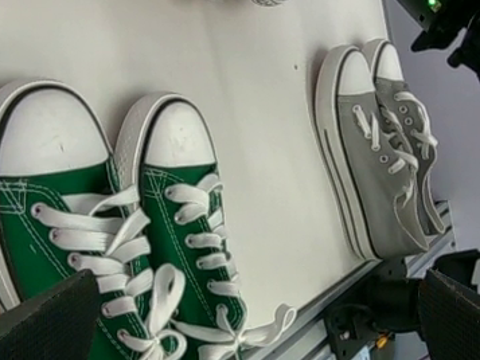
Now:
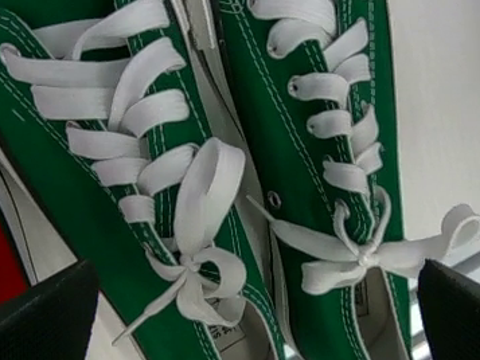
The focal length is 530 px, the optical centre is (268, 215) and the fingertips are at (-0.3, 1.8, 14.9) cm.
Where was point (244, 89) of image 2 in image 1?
[155, 241]
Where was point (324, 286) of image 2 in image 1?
[215, 358]
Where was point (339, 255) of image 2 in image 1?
[222, 338]
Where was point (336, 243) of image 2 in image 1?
[218, 331]
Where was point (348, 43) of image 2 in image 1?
[216, 218]
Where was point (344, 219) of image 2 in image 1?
[226, 314]
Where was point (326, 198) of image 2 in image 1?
[207, 306]
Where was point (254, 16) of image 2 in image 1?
[171, 200]
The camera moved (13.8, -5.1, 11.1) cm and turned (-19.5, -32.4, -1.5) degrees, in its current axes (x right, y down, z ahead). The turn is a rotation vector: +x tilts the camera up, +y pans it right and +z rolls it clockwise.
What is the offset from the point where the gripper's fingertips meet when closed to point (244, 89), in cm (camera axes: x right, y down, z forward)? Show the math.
Same point in image 1: (155, 241)
Lens distortion: small
With the camera's turn undone = (155, 241) rotated by (19.5, 32.4, 1.5) degrees = (472, 49)
Disparity in x = 472 - 244 = 228 px
Pixels from centre = 472 - 268 = 204 px
Depth = (focal length * move right - pixels from centre * move ahead) / disparity = (530 * 13.8 - 204 * 11.1) / 228 = (7314 - 2264.4) / 228 = 5049.6 / 228 = 22.1 cm
Right of the camera = (x - centre x) * depth / focal length = (244 - 268) * 22.1 / 530 = -1.0 cm
Down from the camera = (y - centre y) * depth / focal length = (89 - 215) * 22.1 / 530 = -5.3 cm
Offset = (right, down, depth) - fingertips = (-1.0, -5.3, 22.1) - (-0.3, 1.8, 14.9) = (-0.7, -7.1, 7.2) cm
Would closing now pinch that exact spot? no
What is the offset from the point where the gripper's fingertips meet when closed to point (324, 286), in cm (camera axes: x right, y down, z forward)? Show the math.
Same point in image 1: (215, 358)
Lens distortion: small
With the camera's turn undone = (215, 358) rotated by (19.5, 32.4, 1.5) degrees = (532, 177)
Disparity in x = 532 - 324 = 208 px
Pixels from centre = 532 - 268 = 264 px
Depth = (focal length * move right - pixels from centre * move ahead) / disparity = (530 * 13.8 - 264 * 11.1) / 208 = (7314 - 2930.4) / 208 = 4383.6 / 208 = 21.1 cm
Right of the camera = (x - centre x) * depth / focal length = (324 - 268) * 21.1 / 530 = 2.2 cm
Down from the camera = (y - centre y) * depth / focal length = (286 - 215) * 21.1 / 530 = 2.8 cm
Offset = (right, down, depth) - fingertips = (2.2, 2.8, 21.1) - (-0.3, 1.8, 14.9) = (2.5, 1.0, 6.2) cm
Would closing now pinch that exact spot? no
